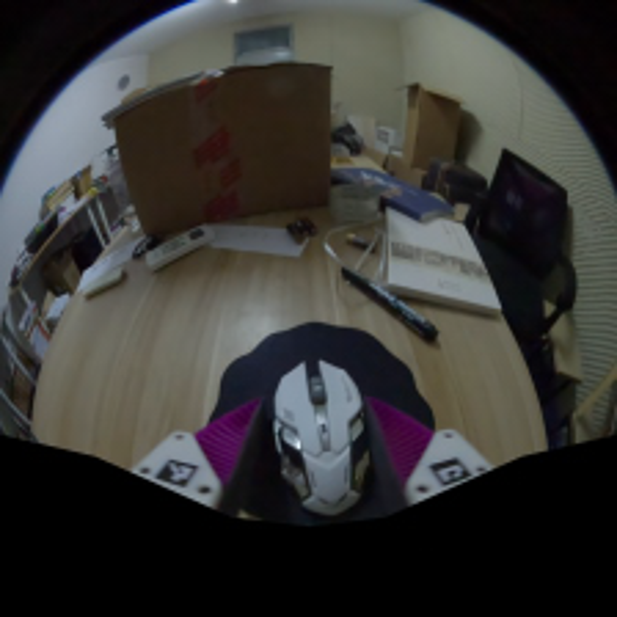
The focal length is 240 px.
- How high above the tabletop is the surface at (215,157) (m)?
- 0.14 meters.
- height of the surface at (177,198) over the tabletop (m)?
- 0.07 meters.
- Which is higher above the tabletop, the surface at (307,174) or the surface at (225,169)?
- The surface at (225,169).
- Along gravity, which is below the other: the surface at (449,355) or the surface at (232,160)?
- The surface at (449,355).
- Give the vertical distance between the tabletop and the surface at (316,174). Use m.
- 0.07 meters.
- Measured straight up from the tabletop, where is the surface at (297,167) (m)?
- 0.09 meters.
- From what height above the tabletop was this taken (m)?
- 0.21 meters.
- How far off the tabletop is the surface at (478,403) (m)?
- 0.00 meters.
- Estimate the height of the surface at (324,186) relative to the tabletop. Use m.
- 0.05 meters.
